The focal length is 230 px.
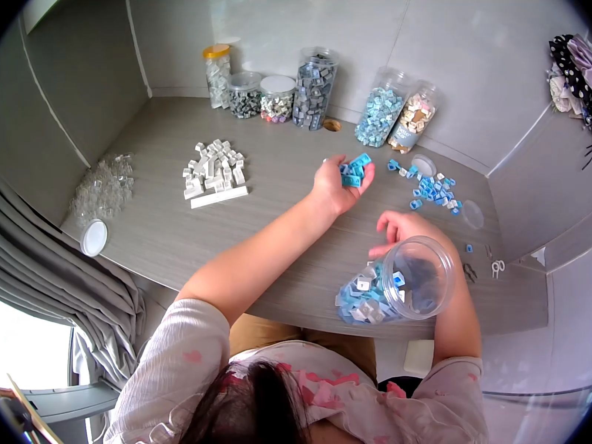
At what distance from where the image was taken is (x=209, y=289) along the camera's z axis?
0.886 ft

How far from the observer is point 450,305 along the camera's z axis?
281 millimetres

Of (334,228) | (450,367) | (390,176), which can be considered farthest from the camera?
(390,176)

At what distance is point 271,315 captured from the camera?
1.142 feet

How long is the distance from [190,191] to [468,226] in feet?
2.122

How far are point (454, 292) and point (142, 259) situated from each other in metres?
0.533

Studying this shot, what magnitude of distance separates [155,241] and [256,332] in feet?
0.921

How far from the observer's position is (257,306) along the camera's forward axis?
35.7cm

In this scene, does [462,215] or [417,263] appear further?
[462,215]

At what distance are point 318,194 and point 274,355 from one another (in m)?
0.303

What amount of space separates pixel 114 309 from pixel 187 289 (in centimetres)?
81.3

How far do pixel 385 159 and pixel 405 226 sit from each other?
245mm

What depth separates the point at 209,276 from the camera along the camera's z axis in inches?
11.08

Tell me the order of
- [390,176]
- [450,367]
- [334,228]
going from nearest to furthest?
1. [450,367]
2. [334,228]
3. [390,176]

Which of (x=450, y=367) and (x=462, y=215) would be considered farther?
(x=462, y=215)

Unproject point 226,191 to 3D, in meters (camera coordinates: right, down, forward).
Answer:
(-0.133, -0.059, 0.423)

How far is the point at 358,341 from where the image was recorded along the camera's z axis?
1.602ft

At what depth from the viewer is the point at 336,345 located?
1.496 ft

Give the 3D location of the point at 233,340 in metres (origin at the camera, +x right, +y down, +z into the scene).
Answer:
(-0.139, 0.264, 0.447)

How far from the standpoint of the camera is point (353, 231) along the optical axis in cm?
42.1

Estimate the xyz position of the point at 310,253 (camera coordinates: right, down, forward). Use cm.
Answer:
(2.6, 5.6, 39.6)

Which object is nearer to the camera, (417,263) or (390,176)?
(417,263)

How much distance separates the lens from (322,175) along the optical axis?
345 mm
